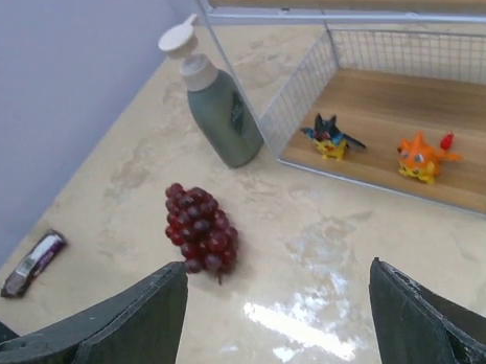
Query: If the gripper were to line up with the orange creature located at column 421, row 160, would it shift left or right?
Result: right
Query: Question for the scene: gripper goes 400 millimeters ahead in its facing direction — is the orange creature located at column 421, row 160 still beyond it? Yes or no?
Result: no
